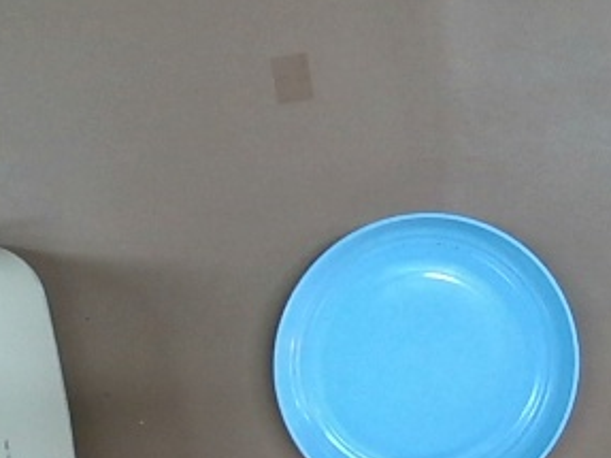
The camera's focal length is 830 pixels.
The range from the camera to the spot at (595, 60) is 55 centimeters.
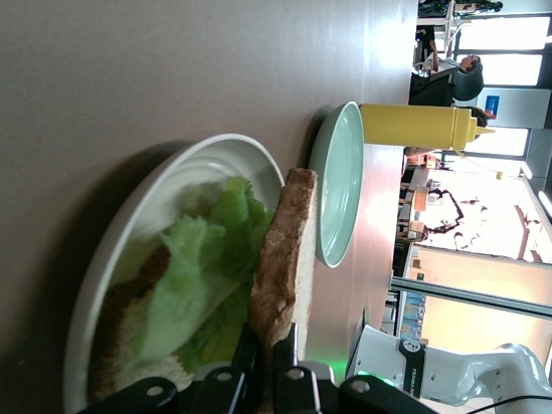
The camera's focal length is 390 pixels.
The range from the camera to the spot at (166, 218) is 20 centimeters.
